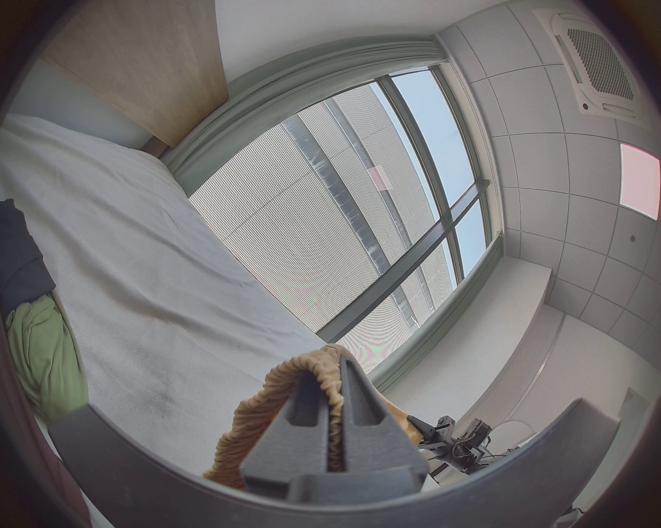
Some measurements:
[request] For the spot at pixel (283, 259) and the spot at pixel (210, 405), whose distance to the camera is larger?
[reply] the spot at pixel (283, 259)
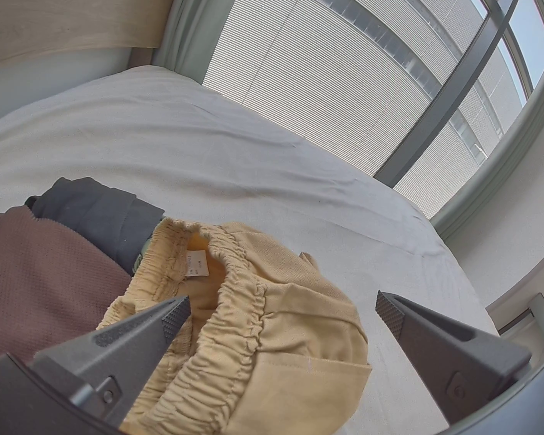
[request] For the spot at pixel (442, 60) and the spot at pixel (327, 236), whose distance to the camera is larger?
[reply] the spot at pixel (442, 60)
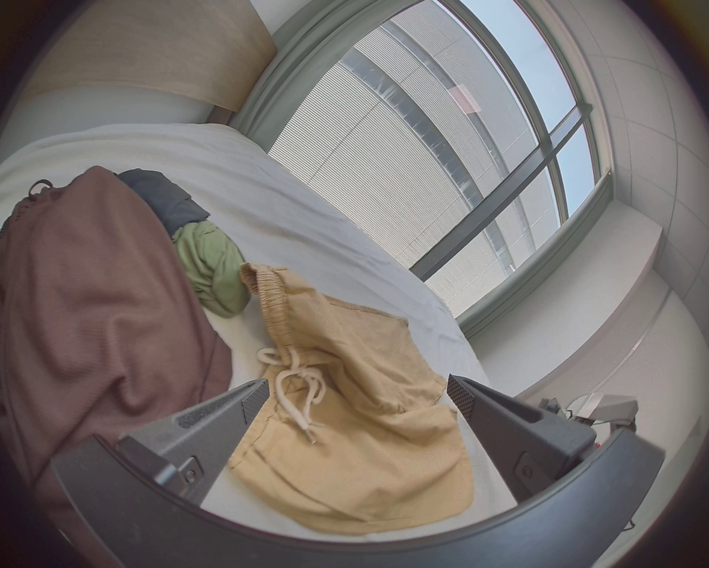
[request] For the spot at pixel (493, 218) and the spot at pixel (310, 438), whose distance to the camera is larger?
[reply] the spot at pixel (493, 218)
